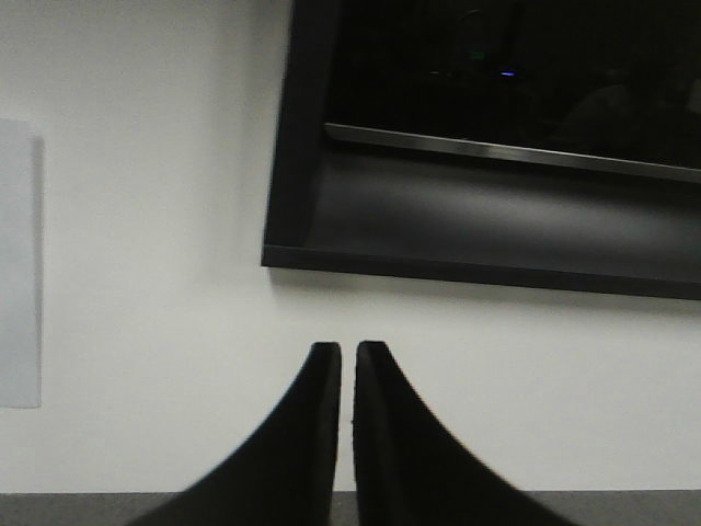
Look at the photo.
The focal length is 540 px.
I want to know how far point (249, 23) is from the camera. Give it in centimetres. About 47.2 centimetres
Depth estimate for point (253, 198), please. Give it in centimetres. About 52.2 centimetres
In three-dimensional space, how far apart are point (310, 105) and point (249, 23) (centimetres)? About 10.6 centimetres
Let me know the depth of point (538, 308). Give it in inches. About 24.0 inches
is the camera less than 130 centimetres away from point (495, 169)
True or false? True
